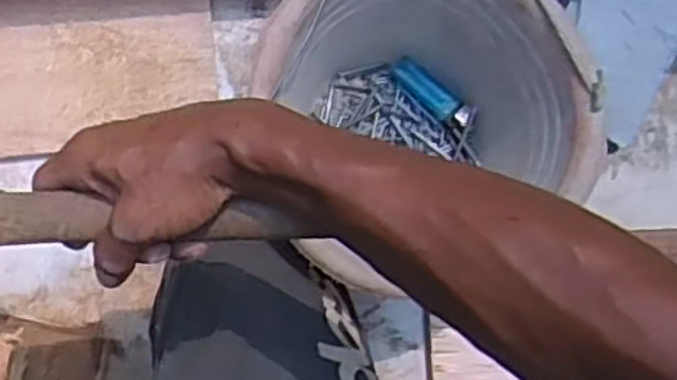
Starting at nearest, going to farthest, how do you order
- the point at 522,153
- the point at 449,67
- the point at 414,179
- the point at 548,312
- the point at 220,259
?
the point at 548,312 < the point at 414,179 < the point at 220,259 < the point at 522,153 < the point at 449,67

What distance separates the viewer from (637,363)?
0.944 feet

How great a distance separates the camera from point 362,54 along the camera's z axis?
2.437 feet

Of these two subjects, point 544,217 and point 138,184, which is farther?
point 138,184

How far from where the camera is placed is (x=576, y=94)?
2.016 feet

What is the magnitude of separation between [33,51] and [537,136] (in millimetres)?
439

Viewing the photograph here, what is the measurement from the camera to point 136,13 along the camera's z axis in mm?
736

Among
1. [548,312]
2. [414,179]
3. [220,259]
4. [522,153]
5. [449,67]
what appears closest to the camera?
[548,312]

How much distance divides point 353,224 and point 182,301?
25.8cm

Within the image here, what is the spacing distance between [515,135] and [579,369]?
15.53 inches

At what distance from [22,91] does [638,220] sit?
1.888ft

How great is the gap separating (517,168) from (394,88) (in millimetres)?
138

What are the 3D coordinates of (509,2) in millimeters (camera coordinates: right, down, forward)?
(127, -140, 634)

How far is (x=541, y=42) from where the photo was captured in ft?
2.07

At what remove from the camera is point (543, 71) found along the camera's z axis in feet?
2.11

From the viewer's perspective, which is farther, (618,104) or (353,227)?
(618,104)

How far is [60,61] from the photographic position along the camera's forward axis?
2.353 feet

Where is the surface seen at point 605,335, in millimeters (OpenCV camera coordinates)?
(93, 51, 294)

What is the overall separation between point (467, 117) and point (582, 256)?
43.0 centimetres

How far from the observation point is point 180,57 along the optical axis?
28.98 inches

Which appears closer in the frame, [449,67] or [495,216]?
[495,216]

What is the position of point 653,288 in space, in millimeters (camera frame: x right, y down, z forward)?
(113, 36, 307)

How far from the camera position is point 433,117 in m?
0.75
